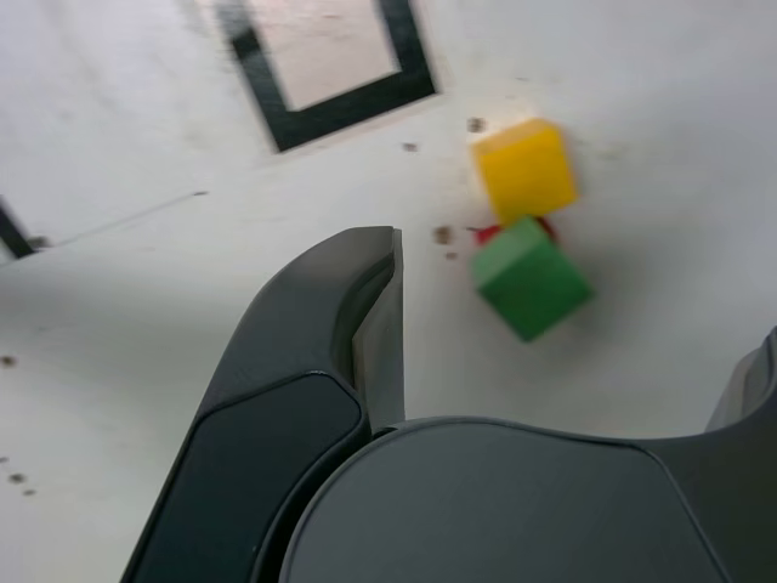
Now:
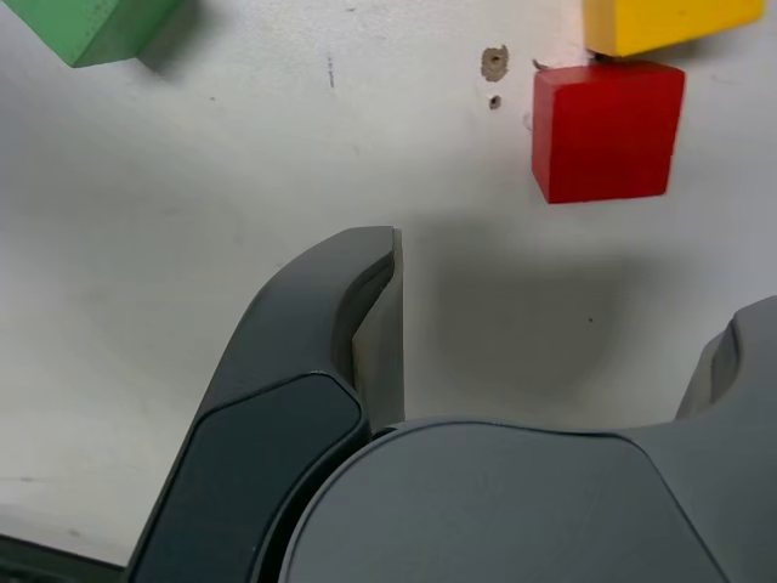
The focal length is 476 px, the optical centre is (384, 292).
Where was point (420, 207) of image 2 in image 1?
[422, 328]
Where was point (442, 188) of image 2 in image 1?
[433, 313]
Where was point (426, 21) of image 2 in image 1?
[393, 224]
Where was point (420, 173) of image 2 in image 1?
[416, 307]
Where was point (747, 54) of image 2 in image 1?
[594, 191]
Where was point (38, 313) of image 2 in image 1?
hidden
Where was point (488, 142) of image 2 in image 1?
[454, 279]
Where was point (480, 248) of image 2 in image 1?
[470, 343]
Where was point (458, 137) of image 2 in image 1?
[434, 281]
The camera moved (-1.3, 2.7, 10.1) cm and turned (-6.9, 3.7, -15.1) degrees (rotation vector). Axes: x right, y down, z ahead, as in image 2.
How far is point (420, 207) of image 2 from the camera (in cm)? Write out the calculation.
Same point in image 1: (422, 328)
Lens distortion: small
With the camera's turn undone = (422, 328) rotated by (6.9, -3.7, 15.1) degrees = (388, 276)
Parallax in y = 276 - 207 = 69 px
Pixels from centre = 276 - 292 = -16 px
Depth = (focal length * move down - pixels from centre * move ahead) / parallax = (476 * 2.7 - (-16) * 10.1) / 69 = (1285.2 - (-161.6)) / 69 = 1446.8 / 69 = 21.0 cm
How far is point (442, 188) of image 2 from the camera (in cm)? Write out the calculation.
Same point in image 1: (433, 313)
Lens distortion: small
With the camera's turn undone = (433, 313) rotated by (6.9, -3.7, 15.1) degrees = (403, 264)
Parallax in y = 264 - 188 = 76 px
Pixels from centre = 264 - 292 = -28 px
Depth = (focal length * move down - pixels from centre * move ahead) / parallax = (476 * 2.7 - (-28) * 10.1) / 76 = (1285.2 - (-282.8)) / 76 = 1568 / 76 = 20.6 cm
